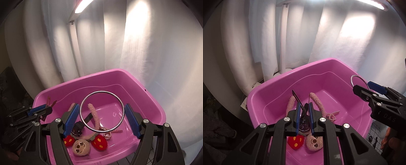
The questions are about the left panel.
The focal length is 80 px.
Q: what depth is point (80, 83) at
A) 41 inches
B) 80 inches
C) 10 inches
D) 21 inches
A: C)
Q: Which of these two is further from the camera: point (130, 114), point (71, 29)?
A) point (71, 29)
B) point (130, 114)
A: A)
Q: How far away from the viewer does point (95, 116) sit?
A) 5 inches
B) 11 inches
A: B)
Q: Which lies at the greater depth: point (36, 95) or point (81, 64)?
A) point (81, 64)
B) point (36, 95)
A: A)
Q: At what distance from the camera does point (39, 75) appear?
A) 13 inches
B) 5 inches
C) 8 inches
D) 3 inches
A: A)
